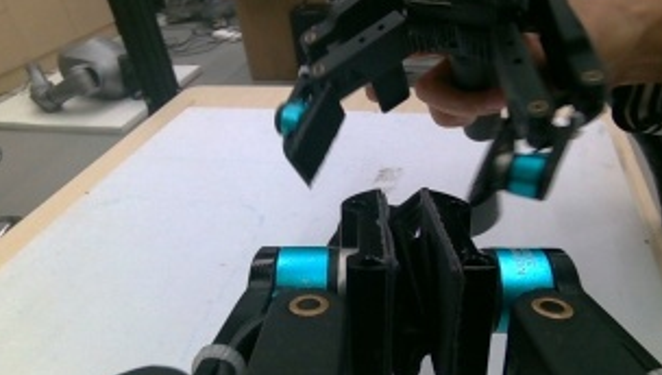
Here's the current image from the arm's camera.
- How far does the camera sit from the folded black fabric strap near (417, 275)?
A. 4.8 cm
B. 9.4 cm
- B
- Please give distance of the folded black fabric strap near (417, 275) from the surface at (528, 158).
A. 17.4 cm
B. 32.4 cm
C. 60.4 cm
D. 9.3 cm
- D
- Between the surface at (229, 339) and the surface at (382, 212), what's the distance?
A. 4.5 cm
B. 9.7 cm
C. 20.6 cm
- A
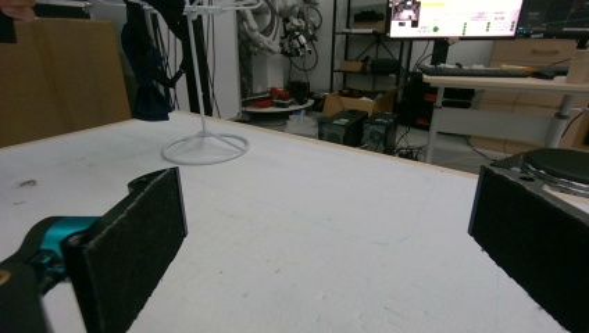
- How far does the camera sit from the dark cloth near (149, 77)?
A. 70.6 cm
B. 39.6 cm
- B
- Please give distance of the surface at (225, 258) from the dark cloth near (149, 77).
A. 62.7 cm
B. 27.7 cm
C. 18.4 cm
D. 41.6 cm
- B
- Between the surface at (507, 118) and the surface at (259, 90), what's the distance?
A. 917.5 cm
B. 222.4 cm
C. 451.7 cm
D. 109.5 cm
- B
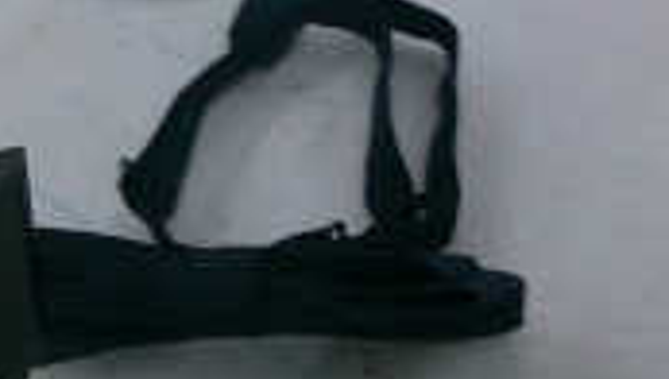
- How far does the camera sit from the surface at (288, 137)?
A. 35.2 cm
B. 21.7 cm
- B
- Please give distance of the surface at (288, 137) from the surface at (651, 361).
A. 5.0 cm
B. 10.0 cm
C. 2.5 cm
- B
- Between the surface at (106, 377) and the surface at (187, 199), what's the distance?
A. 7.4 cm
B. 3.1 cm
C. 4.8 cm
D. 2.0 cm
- C
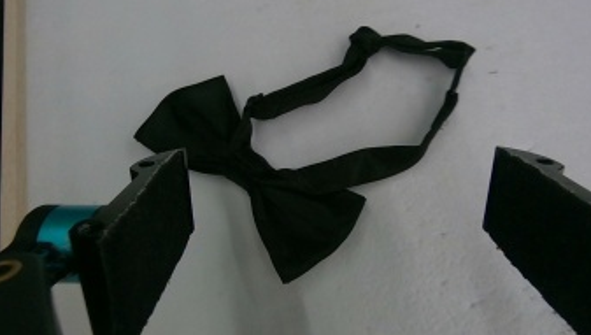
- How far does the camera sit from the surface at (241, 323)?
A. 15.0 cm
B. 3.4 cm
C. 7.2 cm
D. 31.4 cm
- A
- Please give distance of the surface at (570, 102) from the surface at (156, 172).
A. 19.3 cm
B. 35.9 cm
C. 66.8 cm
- A
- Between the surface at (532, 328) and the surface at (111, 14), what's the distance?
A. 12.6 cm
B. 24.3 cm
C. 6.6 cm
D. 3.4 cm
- B
